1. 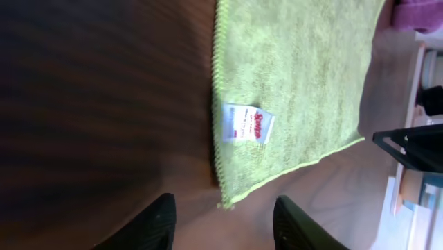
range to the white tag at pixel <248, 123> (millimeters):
142
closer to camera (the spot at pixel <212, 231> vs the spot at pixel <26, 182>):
spot at pixel <26, 182>
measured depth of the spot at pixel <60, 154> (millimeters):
74
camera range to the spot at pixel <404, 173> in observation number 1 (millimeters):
1017
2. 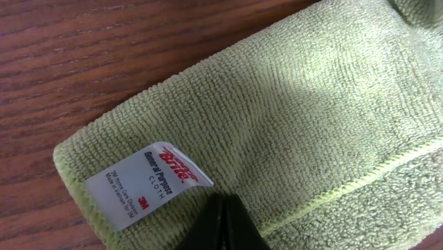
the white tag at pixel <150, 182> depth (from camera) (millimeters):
87
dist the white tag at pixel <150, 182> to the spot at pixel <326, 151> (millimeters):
74
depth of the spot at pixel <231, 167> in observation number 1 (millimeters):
135
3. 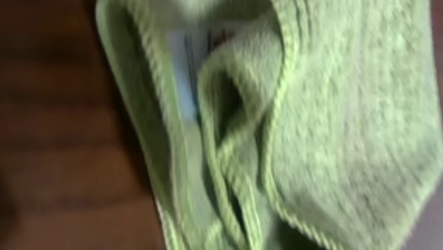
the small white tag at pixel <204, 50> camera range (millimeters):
122
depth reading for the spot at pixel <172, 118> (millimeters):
115
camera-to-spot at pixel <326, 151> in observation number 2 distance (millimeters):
96
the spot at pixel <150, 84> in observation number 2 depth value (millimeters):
101
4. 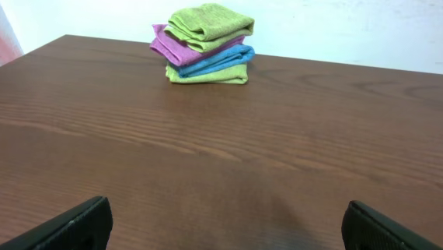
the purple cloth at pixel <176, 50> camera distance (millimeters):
440
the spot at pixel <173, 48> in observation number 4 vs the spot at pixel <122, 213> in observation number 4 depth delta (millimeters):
176
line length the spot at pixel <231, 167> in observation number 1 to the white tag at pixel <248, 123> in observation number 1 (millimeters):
29
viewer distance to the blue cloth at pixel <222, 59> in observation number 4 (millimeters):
475
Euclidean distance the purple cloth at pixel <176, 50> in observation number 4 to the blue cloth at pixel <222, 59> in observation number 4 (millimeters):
89
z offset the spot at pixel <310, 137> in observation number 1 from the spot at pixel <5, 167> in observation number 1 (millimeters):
159
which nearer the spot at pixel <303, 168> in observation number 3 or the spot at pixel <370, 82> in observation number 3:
spot at pixel <303, 168> in observation number 3
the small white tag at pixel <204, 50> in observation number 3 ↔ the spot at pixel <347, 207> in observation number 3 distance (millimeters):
73
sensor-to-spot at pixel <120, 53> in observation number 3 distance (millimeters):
122
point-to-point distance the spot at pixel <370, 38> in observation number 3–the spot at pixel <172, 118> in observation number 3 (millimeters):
90
